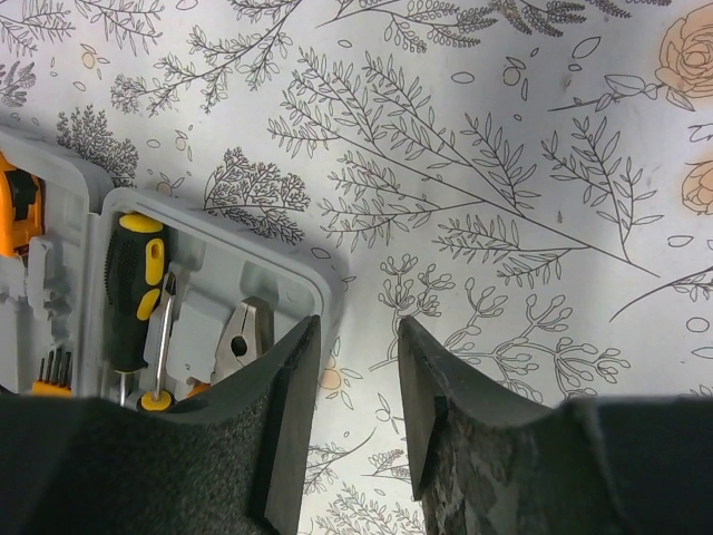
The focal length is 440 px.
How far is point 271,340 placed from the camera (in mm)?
196

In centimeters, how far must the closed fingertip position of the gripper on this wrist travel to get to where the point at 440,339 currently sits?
4.8

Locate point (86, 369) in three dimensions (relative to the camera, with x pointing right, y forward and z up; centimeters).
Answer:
(-15.3, 24.1, -5.4)

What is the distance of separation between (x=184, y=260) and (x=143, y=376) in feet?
0.241

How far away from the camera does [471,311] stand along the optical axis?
6.87 inches

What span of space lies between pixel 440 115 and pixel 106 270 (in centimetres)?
16.4

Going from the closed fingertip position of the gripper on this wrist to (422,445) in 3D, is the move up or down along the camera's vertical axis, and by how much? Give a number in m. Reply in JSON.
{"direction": "down", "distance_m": 0.017}

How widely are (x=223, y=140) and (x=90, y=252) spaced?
0.309 feet

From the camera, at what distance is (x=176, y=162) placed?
0.206 meters

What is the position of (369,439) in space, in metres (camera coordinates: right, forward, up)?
(0.004, 0.208, -0.080)

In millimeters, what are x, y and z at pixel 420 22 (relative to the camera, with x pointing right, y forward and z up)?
(21, 154, 89)

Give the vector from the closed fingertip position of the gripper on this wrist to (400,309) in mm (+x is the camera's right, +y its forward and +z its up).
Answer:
(18, 36, 3)

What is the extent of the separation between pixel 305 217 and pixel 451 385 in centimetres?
12.0

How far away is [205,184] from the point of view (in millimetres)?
204

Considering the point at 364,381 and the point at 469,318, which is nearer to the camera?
the point at 469,318

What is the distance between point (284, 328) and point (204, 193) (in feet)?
0.243

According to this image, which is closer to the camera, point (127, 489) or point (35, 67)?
point (127, 489)

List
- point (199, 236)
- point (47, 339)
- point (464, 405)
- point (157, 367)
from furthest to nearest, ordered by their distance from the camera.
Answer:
point (47, 339), point (157, 367), point (199, 236), point (464, 405)

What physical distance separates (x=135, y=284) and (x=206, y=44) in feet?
0.364

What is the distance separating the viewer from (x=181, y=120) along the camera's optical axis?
0.654 feet

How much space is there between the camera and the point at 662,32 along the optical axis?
5.19 inches

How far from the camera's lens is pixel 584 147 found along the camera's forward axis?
14.7cm

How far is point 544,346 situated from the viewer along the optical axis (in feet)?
0.551

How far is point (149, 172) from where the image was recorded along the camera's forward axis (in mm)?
213

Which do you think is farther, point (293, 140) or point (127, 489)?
point (293, 140)

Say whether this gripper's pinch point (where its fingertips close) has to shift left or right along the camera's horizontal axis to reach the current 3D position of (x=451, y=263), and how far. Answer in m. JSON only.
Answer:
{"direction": "right", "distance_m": 0.037}

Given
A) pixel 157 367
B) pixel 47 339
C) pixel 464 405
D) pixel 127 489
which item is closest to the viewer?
pixel 127 489
